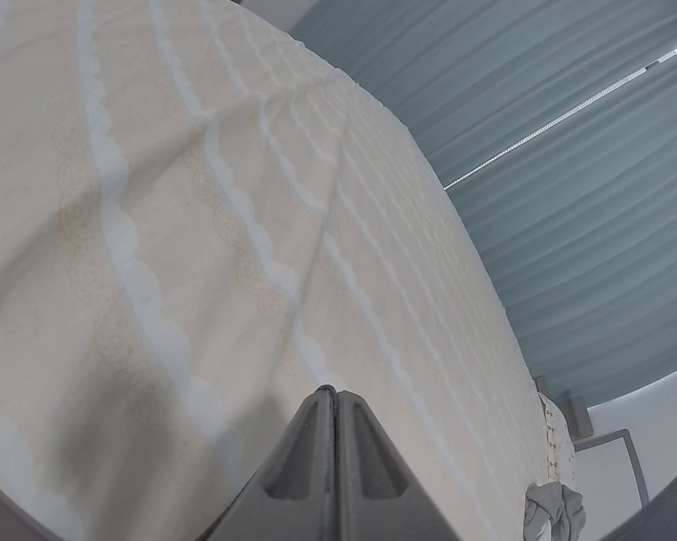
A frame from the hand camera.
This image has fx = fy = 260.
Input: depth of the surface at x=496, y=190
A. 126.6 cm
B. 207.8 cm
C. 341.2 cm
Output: A.
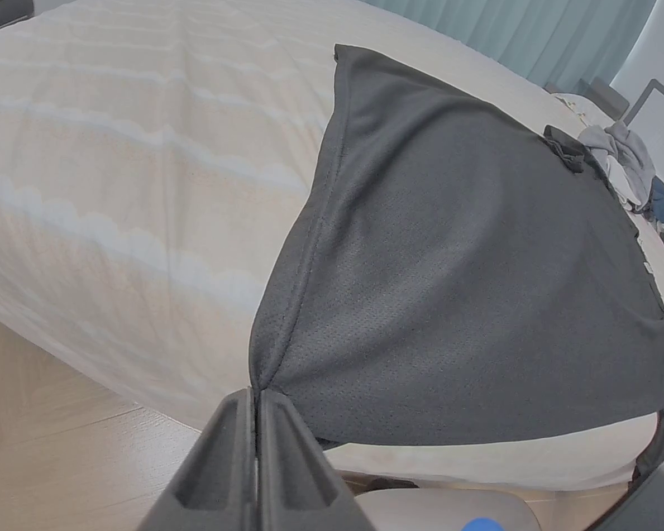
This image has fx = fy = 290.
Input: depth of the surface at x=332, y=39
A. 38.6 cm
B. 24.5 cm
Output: A.
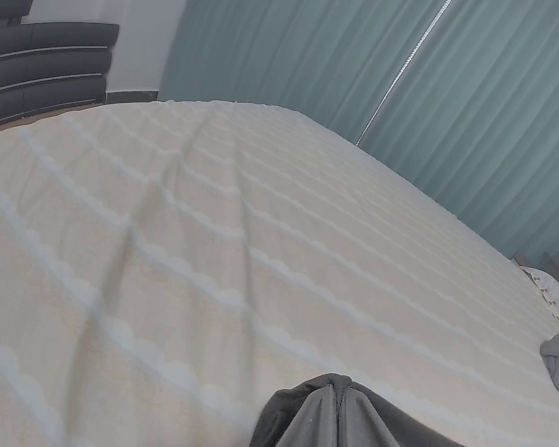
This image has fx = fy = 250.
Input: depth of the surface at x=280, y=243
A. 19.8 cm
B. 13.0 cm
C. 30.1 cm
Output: C.
